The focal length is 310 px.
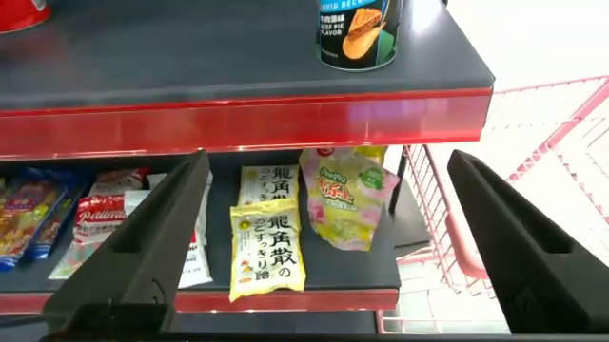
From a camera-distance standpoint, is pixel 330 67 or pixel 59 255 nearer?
pixel 330 67

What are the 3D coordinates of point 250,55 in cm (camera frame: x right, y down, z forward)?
(-4.6, -10.3, 27.6)

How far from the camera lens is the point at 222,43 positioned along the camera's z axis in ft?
0.964

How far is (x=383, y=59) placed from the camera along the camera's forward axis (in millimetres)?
239

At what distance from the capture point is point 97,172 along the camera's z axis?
2.435 ft

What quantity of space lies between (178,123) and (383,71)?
167mm

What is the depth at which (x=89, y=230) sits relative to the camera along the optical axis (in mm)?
621

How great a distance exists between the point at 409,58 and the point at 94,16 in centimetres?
35.4

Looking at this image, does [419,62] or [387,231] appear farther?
[387,231]

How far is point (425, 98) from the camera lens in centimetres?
23.6

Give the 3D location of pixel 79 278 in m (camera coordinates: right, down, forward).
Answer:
(-0.050, 0.024, 0.069)

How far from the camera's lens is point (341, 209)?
54.8cm

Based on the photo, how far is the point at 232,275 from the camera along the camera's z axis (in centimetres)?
56.7

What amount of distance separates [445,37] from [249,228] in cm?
48.0

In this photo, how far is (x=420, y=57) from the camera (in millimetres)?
253

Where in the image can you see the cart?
(561, 142)

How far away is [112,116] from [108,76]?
0.049 meters

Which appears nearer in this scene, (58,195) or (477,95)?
(477,95)
